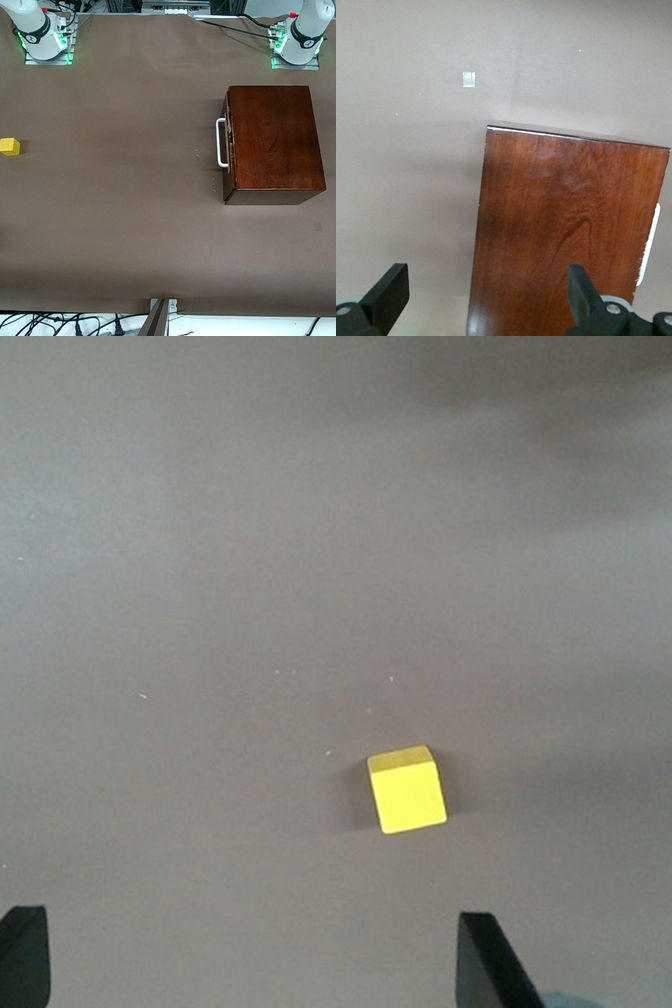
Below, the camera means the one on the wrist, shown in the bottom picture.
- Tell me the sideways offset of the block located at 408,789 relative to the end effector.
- Estimate: 90 mm right.
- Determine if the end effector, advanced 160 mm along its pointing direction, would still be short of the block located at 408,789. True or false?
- true
